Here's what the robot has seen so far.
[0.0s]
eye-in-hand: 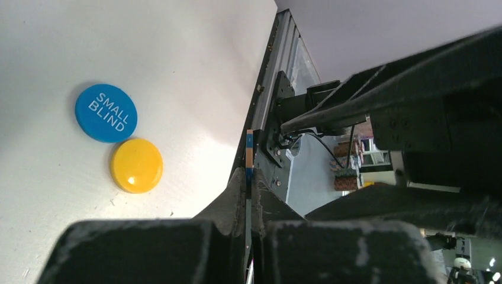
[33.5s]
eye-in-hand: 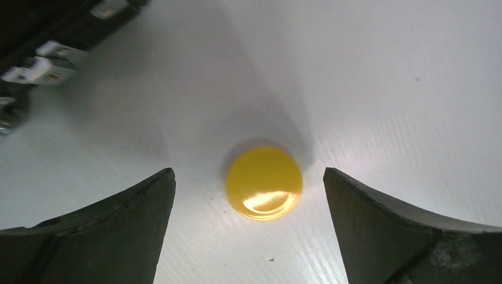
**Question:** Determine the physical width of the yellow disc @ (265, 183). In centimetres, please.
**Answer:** Something like 5.0 centimeters.

